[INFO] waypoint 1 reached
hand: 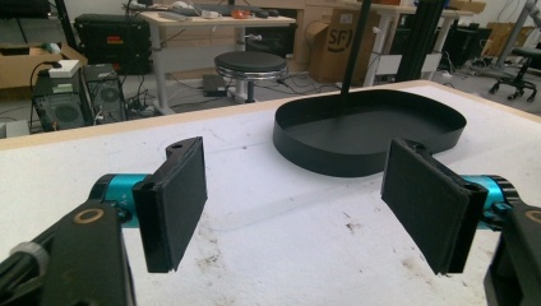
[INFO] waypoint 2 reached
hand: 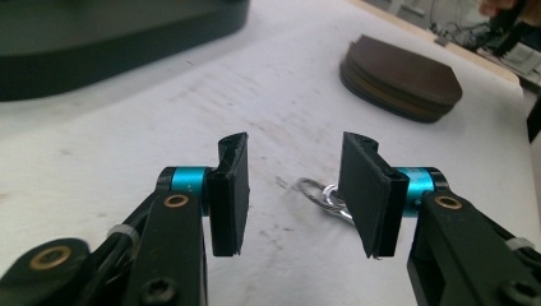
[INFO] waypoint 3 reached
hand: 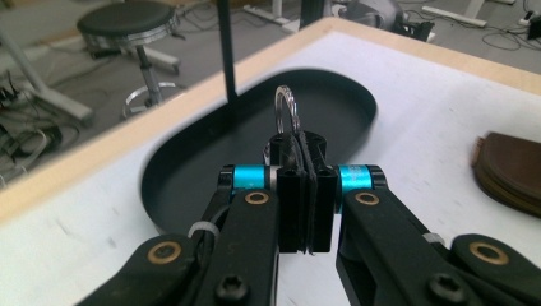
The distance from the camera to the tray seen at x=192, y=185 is 28.6 centimetres.
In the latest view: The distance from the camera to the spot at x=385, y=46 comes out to 53.4 centimetres.
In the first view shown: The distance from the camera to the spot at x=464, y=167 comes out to 33.6 centimetres.
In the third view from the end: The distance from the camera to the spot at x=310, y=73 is 290.0 centimetres.
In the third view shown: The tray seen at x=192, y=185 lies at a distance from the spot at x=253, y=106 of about 13.9 centimetres.
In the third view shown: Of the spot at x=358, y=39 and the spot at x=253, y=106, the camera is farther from the spot at x=358, y=39.
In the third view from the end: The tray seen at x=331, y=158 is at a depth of 28.8 centimetres.
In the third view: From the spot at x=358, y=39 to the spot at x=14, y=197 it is 56.1 centimetres.
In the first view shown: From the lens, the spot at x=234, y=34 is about 189.6 centimetres away.
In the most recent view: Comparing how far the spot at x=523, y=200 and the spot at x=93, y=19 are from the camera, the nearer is the spot at x=523, y=200.
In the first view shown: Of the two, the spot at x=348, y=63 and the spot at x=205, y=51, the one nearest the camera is the spot at x=348, y=63.
